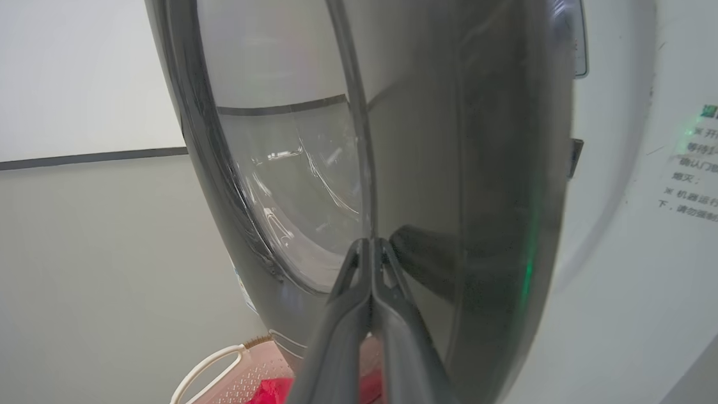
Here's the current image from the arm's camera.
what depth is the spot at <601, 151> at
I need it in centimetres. 14
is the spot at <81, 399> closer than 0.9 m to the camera yep
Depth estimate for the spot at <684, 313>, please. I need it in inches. 5
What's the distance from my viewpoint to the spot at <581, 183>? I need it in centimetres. 15
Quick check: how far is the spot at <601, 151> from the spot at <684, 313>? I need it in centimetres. 8
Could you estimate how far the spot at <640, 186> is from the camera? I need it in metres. 0.13
